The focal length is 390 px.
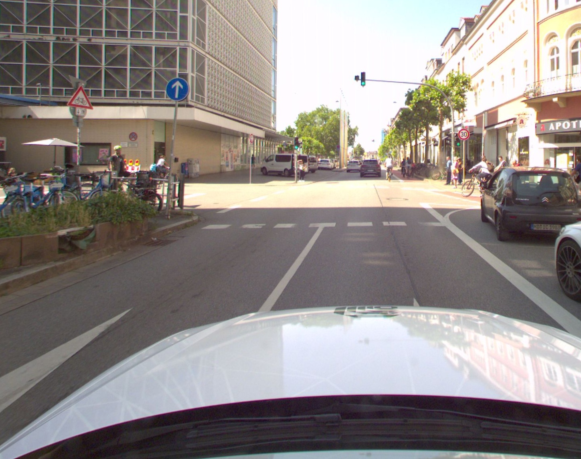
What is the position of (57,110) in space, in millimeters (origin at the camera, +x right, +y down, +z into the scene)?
(-14251, -7509, 26429)

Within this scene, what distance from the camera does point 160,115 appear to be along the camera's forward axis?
2534 cm

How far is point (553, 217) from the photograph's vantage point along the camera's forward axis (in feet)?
21.0

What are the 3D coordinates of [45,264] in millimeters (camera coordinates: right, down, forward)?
(-3329, 405, 6325)

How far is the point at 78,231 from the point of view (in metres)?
6.96

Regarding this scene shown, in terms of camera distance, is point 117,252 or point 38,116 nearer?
point 117,252

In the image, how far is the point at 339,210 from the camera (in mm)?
11644

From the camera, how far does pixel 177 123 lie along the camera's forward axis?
1136 inches

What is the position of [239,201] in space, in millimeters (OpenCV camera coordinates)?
(-1742, -1047, 14982)

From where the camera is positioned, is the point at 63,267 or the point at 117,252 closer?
the point at 63,267

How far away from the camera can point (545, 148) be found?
20.7 meters

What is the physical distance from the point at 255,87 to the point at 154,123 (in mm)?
19507

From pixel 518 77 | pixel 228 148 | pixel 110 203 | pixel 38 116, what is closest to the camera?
pixel 110 203

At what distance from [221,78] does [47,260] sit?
30069mm

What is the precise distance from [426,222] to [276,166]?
25.5m

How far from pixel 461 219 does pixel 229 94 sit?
30349 mm

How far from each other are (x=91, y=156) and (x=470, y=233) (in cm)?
2561

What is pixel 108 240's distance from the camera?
7366 mm

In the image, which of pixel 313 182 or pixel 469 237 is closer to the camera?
pixel 469 237

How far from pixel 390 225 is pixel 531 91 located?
63.1 ft

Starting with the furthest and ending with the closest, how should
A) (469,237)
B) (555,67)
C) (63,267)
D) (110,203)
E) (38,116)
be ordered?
(38,116)
(555,67)
(110,203)
(469,237)
(63,267)

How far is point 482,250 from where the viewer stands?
20.7ft

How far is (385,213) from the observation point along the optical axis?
35.2 feet
